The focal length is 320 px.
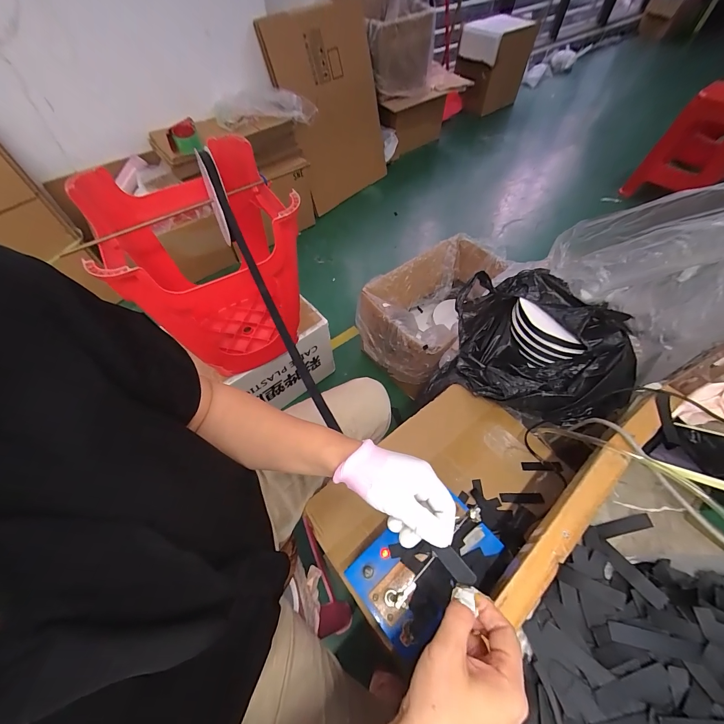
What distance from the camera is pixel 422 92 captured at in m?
1.87

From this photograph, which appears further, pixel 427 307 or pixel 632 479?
pixel 427 307

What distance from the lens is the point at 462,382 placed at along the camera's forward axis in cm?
68.7

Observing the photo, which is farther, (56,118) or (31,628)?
(56,118)

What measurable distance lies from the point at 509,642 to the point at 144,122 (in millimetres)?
1878

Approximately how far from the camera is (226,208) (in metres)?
0.64

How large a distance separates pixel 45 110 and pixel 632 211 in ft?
5.68

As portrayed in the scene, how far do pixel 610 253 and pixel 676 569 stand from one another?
15.84 inches

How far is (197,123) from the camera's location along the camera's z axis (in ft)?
4.47

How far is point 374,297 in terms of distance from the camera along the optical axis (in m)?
1.05

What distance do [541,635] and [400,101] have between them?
2.41m

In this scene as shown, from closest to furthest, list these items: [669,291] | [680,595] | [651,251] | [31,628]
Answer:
[31,628], [680,595], [651,251], [669,291]

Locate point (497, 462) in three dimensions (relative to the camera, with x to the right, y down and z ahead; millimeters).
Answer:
(253, 188, 598)

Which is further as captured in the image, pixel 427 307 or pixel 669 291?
pixel 427 307

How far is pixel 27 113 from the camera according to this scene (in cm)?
109.2

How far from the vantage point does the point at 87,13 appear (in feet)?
3.37

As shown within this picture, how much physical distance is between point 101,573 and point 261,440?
179 mm

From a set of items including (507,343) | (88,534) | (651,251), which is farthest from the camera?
(507,343)

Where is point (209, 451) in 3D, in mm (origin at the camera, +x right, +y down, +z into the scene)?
(-148, 86, 311)

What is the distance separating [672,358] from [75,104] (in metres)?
1.86

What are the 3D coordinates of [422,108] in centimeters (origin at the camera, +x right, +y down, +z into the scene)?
(38.1, -158.6, 200.9)

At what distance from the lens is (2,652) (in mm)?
134

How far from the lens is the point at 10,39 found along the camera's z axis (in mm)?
978
